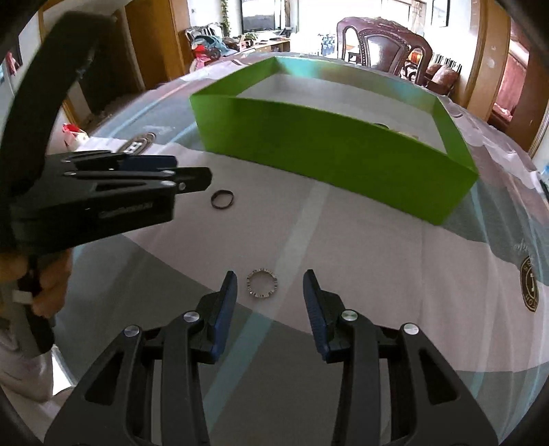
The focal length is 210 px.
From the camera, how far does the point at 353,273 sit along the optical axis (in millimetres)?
143

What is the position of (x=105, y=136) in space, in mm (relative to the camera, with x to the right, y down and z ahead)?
(-347, -181, 310)

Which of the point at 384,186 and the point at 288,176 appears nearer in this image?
the point at 384,186

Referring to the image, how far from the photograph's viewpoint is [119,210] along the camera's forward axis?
2.83 inches

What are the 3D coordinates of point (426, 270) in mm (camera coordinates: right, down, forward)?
(129, 39, 138)

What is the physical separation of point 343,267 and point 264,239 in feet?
0.210

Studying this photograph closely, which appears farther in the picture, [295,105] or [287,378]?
[295,105]

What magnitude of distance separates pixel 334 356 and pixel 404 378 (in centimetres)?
2.8

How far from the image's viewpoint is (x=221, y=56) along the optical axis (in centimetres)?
214.2

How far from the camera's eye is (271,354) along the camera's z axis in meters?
0.115

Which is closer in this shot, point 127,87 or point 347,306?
point 347,306

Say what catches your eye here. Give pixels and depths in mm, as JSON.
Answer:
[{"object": "counter", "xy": [343, 240], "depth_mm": 159}]

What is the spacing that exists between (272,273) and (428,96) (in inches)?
12.97

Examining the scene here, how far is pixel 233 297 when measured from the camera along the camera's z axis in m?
0.103

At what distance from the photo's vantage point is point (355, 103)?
10.85 inches

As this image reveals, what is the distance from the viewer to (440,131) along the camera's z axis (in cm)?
19.1

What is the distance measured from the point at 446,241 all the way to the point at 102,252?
33.7 cm

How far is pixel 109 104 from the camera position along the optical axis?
2792 millimetres
